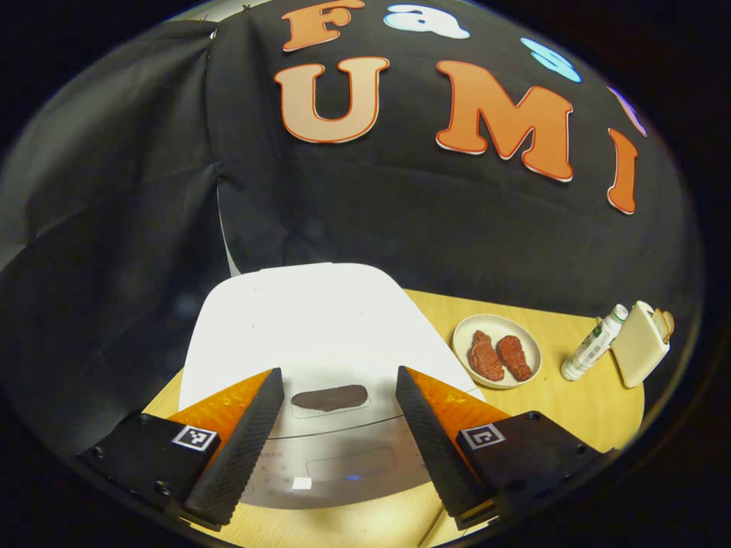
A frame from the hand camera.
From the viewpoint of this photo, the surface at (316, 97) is 45 centimetres away.
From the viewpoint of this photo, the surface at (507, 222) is 51 centimetres away.
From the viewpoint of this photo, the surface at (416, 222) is 58 centimetres away.
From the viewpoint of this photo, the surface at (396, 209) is 57 centimetres away.
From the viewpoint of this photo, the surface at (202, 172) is 58 centimetres away.
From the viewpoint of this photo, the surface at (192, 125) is 46 centimetres away.
